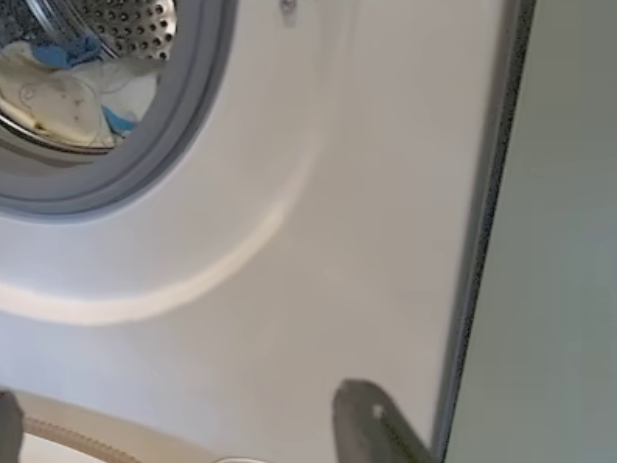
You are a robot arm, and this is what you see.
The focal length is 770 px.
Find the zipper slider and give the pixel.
I can't see the zipper slider here.
Does this frame include the machine?
Yes.
I'd like the distance from the camera to point [70, 386]. Use millimetres.
557 millimetres from the camera.
